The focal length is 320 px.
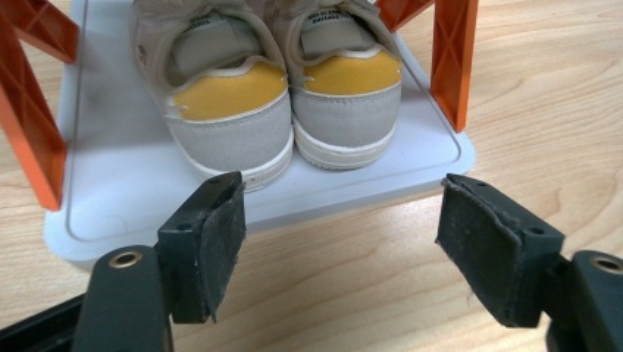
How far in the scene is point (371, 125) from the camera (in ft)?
0.508

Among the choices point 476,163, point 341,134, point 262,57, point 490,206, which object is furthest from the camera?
point 476,163

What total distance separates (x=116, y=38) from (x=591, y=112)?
367mm

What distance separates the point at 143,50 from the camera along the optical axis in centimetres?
15.9

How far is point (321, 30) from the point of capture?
0.504ft

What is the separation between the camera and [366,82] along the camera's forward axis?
0.140 meters

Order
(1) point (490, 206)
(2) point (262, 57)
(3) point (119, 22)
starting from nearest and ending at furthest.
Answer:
(1) point (490, 206)
(2) point (262, 57)
(3) point (119, 22)

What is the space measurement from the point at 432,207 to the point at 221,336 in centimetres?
13.5

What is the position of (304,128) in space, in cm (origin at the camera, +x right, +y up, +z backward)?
(-0.4, 2.5, -16.4)

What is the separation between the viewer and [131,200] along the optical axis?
6.55 inches

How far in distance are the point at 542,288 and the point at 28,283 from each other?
0.658 ft

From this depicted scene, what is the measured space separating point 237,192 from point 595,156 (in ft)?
0.866

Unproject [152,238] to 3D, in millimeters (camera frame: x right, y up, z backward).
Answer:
(-78, -31, -156)

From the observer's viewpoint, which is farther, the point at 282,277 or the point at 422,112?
the point at 422,112

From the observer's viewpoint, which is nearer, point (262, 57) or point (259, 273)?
point (262, 57)

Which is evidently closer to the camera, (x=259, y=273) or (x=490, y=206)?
(x=490, y=206)

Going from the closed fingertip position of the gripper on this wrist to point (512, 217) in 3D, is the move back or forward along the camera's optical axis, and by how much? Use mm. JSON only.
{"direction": "back", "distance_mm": 40}

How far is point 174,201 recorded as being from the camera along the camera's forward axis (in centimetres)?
16.9

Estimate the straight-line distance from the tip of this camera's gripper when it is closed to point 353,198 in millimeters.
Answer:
64

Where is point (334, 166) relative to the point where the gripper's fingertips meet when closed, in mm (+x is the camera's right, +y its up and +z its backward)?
(3, 13, -63)

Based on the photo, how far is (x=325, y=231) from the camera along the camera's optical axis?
17.7 cm

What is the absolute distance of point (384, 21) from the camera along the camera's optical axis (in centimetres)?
26.4

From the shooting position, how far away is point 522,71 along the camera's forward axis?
27.0 cm

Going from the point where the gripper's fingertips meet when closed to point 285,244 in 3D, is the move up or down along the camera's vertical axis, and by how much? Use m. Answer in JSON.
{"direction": "down", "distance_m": 0.029}

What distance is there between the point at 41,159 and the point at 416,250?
0.195 m

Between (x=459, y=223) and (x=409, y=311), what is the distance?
0.086 metres

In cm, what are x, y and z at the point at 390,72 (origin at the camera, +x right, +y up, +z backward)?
(3.5, 4.7, -14.3)
